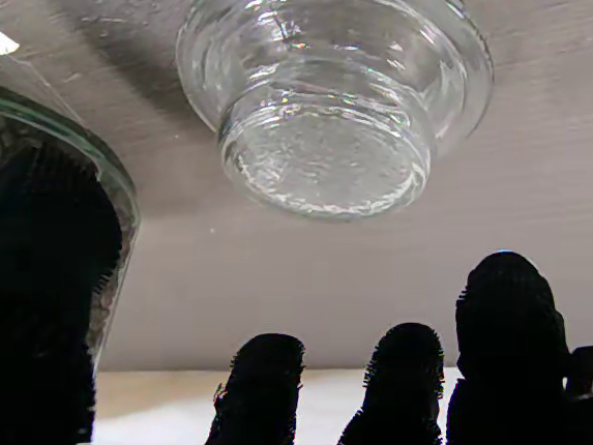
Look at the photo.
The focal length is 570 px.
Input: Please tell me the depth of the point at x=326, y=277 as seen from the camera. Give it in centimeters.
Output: 34.7 cm
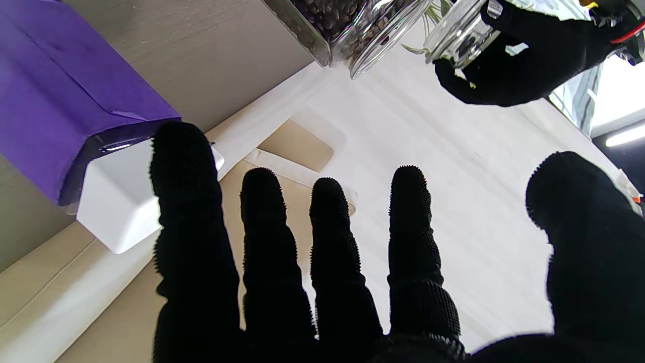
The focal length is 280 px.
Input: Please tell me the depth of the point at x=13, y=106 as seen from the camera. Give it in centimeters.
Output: 12.5 cm
